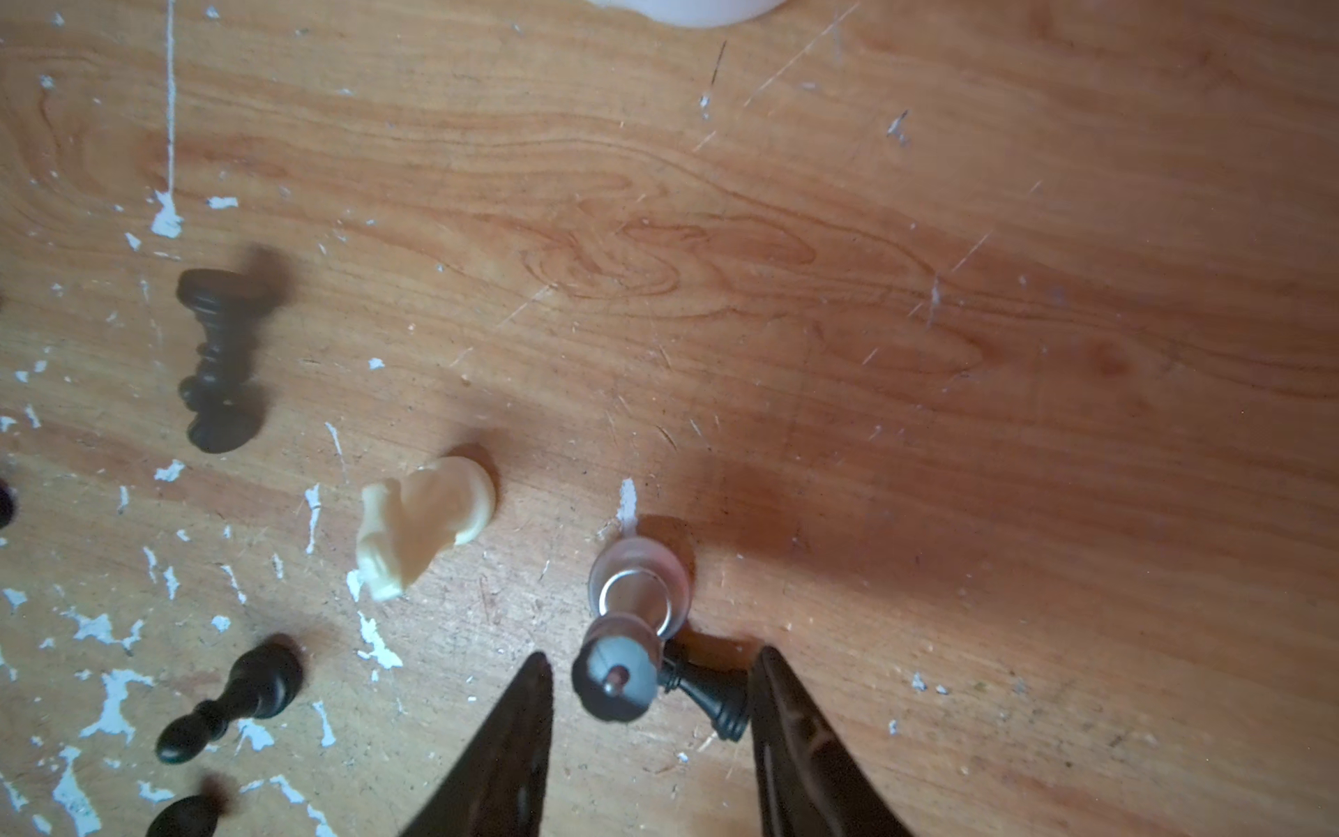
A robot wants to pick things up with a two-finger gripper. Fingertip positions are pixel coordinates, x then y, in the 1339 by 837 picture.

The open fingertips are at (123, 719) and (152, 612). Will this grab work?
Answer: No

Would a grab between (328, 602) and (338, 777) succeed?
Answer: No

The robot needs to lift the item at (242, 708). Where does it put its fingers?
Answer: [[225, 632], [290, 742]]

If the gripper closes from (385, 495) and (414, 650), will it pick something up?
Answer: No

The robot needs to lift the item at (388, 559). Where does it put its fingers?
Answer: [[434, 429], [463, 588]]

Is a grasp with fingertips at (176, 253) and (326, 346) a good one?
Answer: Yes

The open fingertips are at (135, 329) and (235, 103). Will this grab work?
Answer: No

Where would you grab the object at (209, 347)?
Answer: [[180, 461], [292, 253]]

